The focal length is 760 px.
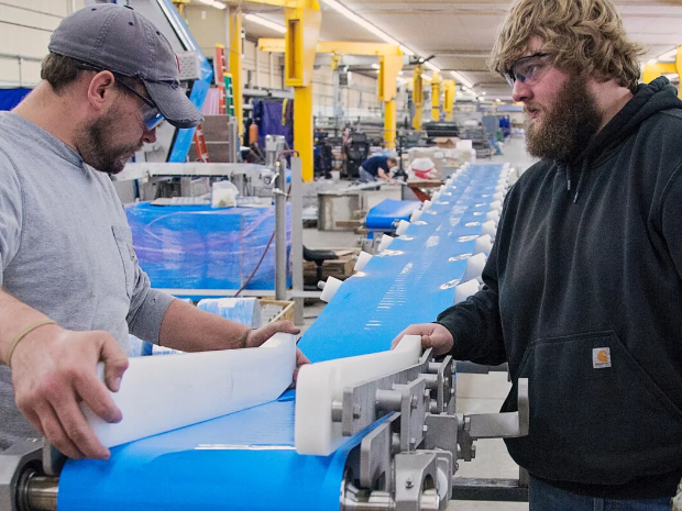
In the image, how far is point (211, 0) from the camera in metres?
13.1

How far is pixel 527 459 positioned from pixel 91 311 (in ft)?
3.23

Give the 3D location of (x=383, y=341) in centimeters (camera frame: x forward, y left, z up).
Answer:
(198, -11, -22)

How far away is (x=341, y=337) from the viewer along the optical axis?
2047mm

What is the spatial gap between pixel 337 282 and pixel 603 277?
1.22m

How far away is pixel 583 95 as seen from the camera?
1.66 m

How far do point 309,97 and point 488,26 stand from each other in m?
6.53

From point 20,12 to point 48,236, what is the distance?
52.0 feet

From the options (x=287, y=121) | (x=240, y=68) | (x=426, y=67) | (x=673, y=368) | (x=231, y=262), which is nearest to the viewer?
(x=673, y=368)

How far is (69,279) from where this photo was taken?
147cm

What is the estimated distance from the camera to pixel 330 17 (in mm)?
18875

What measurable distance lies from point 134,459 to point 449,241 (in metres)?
2.53

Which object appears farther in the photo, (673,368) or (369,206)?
(369,206)

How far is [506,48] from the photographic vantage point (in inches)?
68.0

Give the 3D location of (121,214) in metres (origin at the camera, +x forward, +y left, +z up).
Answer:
(1.79, 0.52, 0.10)

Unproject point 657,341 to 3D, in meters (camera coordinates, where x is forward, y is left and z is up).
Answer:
(1.48, -0.61, -0.16)

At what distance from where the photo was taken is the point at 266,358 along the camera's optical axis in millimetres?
1508

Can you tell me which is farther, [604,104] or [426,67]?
[426,67]

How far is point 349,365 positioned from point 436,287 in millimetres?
1452

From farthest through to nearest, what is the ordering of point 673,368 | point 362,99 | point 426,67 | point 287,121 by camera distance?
point 362,99 → point 426,67 → point 287,121 → point 673,368

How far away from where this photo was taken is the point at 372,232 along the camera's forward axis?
685cm

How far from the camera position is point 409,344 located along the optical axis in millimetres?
1562

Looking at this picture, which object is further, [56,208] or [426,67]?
[426,67]
